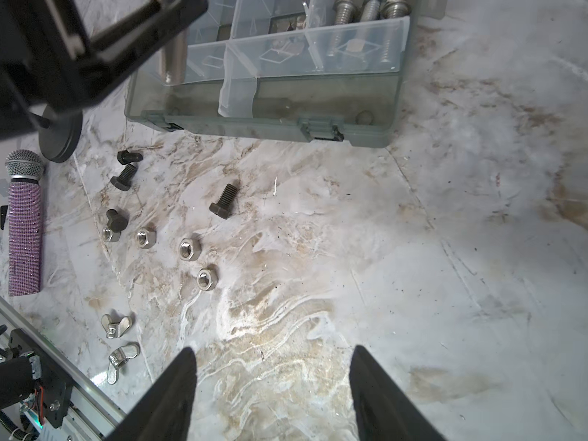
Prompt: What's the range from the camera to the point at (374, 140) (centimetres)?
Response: roughly 19.1cm

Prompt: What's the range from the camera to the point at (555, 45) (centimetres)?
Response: roughly 18.7cm

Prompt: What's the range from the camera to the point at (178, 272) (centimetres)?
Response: roughly 29.1cm

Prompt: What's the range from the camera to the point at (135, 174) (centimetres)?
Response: roughly 33.3cm

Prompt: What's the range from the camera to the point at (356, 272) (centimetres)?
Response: roughly 22.0cm

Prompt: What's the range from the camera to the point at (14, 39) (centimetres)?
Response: roughly 6.3cm

